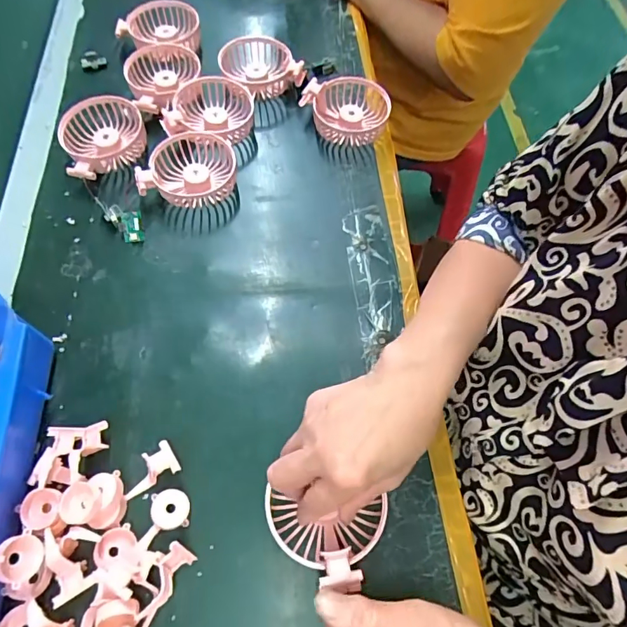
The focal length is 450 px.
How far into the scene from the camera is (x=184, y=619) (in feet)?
1.04

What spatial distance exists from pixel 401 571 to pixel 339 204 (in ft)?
1.17

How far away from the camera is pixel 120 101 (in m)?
0.49

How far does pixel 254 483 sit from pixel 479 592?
0.624ft

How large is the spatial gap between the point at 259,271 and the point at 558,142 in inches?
10.78

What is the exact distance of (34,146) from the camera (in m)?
0.53

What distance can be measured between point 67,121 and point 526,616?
26.34 inches

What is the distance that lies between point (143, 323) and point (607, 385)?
0.37m

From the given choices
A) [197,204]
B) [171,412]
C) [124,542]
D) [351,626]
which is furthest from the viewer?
[197,204]

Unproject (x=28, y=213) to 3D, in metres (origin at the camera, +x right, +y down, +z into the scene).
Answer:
(-0.301, -0.105, 0.471)

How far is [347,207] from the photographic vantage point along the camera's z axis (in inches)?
19.29

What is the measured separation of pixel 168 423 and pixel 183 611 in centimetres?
14.0

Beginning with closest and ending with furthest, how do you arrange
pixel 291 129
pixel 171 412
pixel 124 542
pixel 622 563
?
pixel 622 563
pixel 124 542
pixel 171 412
pixel 291 129

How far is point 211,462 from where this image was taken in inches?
14.56

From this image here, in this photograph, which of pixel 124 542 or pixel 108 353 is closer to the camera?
pixel 124 542

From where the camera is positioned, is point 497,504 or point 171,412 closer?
point 497,504

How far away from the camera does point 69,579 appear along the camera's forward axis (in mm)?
319

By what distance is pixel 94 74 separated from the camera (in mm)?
568

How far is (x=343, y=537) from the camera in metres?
0.34

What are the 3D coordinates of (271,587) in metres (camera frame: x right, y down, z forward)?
(-0.031, 0.204, 0.328)

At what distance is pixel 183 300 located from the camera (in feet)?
1.43

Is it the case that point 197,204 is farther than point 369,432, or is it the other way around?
point 197,204

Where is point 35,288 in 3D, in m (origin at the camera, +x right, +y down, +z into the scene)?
(-0.275, -0.024, 0.439)
